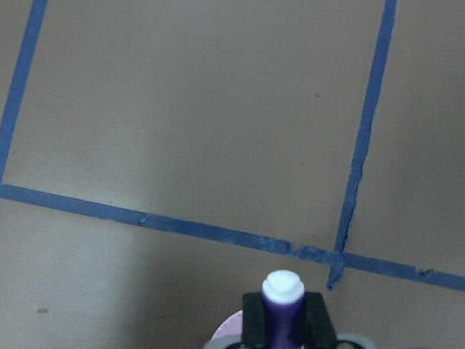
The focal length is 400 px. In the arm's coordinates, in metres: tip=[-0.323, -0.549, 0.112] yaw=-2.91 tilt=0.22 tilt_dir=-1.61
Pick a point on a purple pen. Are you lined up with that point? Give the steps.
Purple pen: at (282, 285)
Going straight down, the gripper lands at: (282, 318)
Gap right in the image ~ -0.001 m
Gap up in the image ~ 0.015 m
Image right, in the arm's axes = (cos(yaw), sin(yaw)) = (cos(-2.91), sin(-2.91)) = (-0.973, -0.230)
Image up, in the arm's axes = (-sin(yaw), cos(yaw)) = (0.230, -0.973)
Move = gap right * image right + gap up * image up = -0.001 * (-0.973, -0.230) + 0.015 * (0.230, -0.973) = (0.004, -0.014) m
Goal = tip + move = (-0.323, -0.549) + (0.004, -0.014) = (-0.319, -0.563) m
Length of the move = sqrt(0.004**2 + (-0.014)**2) = 0.015 m
Lined up (within 0.02 m)? 0.015 < 0.02, so yes
